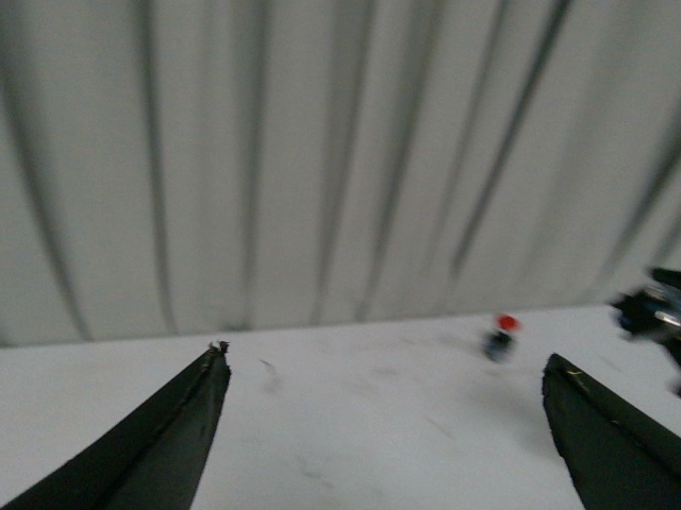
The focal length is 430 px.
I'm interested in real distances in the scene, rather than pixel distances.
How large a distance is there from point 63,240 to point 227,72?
29.9 centimetres

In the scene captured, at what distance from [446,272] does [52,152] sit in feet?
1.89

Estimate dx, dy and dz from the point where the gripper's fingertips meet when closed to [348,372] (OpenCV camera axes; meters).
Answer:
(0.002, 0.149, 0.545)

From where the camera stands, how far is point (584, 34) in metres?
0.53

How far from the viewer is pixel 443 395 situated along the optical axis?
630mm

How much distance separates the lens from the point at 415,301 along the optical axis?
74.7 centimetres

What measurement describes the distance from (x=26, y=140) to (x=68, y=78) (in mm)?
91

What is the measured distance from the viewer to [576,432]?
8.6cm

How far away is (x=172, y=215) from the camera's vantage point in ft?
1.77

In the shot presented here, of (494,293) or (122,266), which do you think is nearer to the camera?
(122,266)

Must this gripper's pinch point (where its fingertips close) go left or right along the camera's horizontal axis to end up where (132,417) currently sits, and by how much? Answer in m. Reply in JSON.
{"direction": "left", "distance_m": 0.045}

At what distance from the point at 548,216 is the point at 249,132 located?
49.9cm

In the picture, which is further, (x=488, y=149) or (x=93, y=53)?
(x=488, y=149)

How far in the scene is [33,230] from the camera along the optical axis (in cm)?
50.4

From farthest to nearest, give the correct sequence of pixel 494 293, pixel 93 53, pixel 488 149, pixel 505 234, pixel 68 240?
pixel 494 293 → pixel 505 234 → pixel 488 149 → pixel 68 240 → pixel 93 53

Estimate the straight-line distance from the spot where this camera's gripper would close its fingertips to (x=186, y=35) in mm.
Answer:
437

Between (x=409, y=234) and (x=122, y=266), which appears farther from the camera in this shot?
(x=409, y=234)

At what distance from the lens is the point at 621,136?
64.2 cm

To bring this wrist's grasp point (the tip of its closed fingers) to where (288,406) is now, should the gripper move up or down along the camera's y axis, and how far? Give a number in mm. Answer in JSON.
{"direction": "down", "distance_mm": 177}

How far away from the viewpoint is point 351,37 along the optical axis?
465 millimetres

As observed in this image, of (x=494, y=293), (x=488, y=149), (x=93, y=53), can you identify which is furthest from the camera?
(x=494, y=293)

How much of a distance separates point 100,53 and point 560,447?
501mm

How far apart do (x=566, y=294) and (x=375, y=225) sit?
1.541 ft

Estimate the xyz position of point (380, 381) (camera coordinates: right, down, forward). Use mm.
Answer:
(59, 183, 640)

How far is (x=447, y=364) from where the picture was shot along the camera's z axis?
68.7 cm

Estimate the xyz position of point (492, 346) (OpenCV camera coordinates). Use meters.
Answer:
(0.248, 0.142, 0.696)

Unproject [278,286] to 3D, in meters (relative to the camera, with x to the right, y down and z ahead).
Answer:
(-0.096, 0.039, 0.650)
